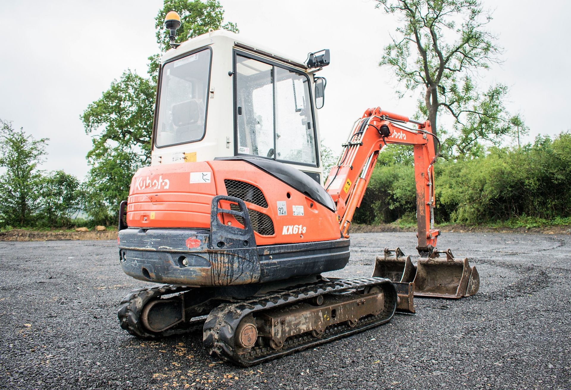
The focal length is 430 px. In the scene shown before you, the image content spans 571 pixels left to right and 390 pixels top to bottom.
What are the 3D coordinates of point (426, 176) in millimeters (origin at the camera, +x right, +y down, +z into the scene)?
(2092, -272, 6465)

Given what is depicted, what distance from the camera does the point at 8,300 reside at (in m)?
6.06

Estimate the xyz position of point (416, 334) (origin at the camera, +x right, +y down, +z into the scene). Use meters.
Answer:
(1.25, 1.34, 4.16)

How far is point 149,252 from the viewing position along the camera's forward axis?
3.52 m

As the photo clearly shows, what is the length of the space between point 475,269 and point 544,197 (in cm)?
1326

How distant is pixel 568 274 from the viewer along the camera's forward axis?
723cm

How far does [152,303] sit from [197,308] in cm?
44

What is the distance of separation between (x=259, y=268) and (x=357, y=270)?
5112mm

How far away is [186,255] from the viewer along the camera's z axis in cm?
329

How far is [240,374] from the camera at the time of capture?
3219mm

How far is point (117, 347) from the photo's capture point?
13.0 ft

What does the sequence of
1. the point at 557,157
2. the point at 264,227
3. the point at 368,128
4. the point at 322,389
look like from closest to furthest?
1. the point at 322,389
2. the point at 264,227
3. the point at 368,128
4. the point at 557,157

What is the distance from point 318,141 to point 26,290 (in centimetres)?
529

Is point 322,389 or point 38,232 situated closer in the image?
point 322,389

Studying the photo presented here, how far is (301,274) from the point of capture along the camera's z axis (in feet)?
12.8

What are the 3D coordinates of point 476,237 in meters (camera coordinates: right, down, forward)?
(6.65, 1.50, 15.15)

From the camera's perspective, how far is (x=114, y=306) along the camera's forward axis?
5746 mm

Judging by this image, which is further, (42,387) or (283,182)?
(283,182)

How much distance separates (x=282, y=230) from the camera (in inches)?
145

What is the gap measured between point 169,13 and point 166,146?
4.08ft

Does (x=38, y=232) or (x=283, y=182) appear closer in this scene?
(x=283, y=182)

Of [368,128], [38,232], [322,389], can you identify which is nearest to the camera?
[322,389]

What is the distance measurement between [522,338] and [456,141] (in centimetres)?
2824
